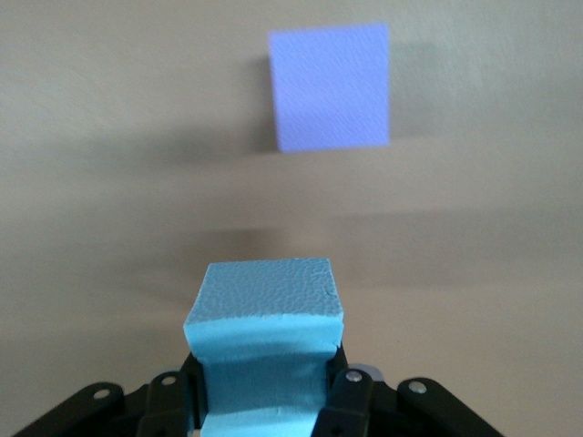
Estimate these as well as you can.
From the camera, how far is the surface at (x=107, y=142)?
24.8 cm
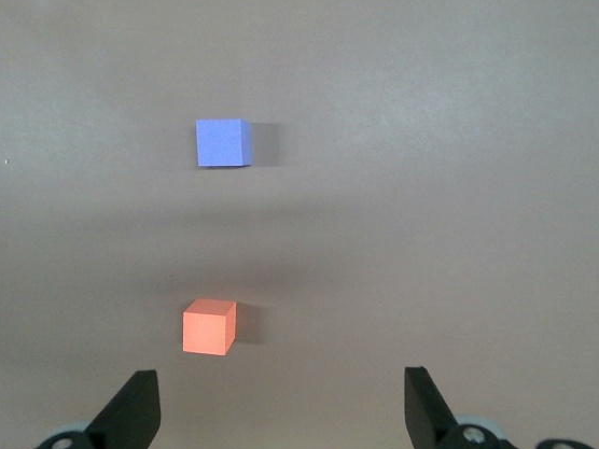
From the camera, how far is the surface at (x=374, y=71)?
56.4 cm
